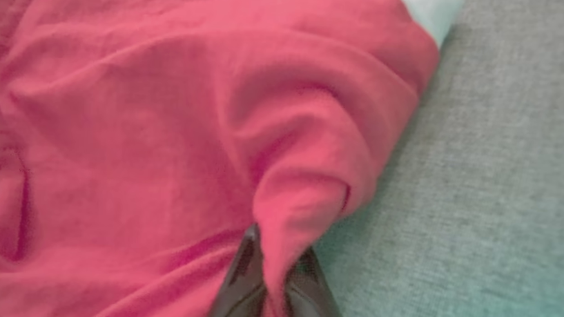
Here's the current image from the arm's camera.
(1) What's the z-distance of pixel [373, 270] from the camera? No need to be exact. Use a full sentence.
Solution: Looking through the camera, pixel [373, 270] is about 9 cm away.
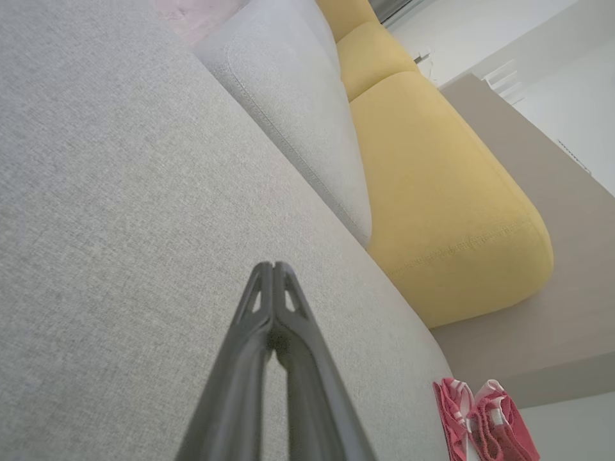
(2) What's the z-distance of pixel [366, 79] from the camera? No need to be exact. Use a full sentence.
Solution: Looking through the camera, pixel [366, 79] is about 166 cm away.
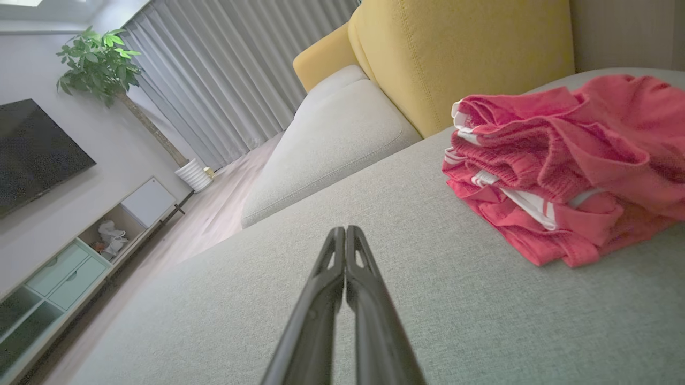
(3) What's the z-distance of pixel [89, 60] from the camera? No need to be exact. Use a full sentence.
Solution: Looking through the camera, pixel [89, 60] is about 255 cm away.
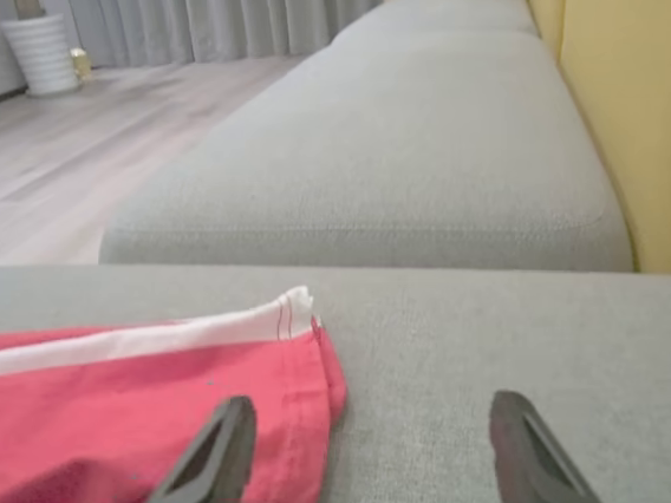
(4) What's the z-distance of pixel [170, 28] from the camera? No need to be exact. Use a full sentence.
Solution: Looking through the camera, pixel [170, 28] is about 397 cm away.
